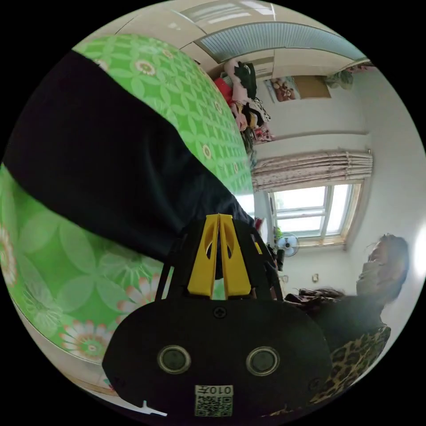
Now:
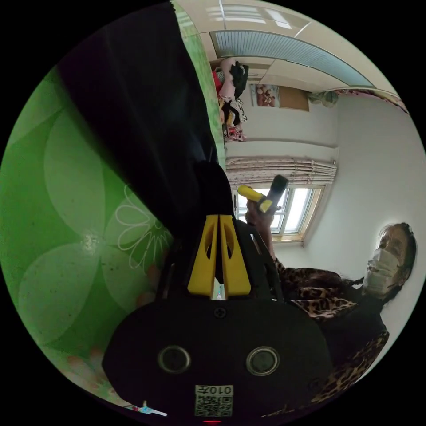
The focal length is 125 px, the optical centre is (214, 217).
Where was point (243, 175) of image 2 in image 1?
[277, 177]
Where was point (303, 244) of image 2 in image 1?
[345, 248]
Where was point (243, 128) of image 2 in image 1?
[269, 127]
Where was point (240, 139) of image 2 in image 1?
[268, 139]
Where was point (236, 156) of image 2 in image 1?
[267, 157]
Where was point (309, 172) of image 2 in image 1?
[346, 166]
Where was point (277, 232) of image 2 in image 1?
[319, 235]
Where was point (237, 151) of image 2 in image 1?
[267, 152]
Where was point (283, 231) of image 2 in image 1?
[325, 234]
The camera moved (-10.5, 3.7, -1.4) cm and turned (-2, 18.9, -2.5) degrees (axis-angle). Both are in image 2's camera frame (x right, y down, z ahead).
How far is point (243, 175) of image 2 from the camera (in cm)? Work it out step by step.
Same point in image 1: (277, 177)
Lens distortion: too large to triangulate
Depth by eye ≈ 230.0 cm
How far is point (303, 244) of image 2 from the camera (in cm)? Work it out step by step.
Same point in image 1: (345, 248)
Lens distortion: too large to triangulate
Depth by eye ≈ 353.9 cm
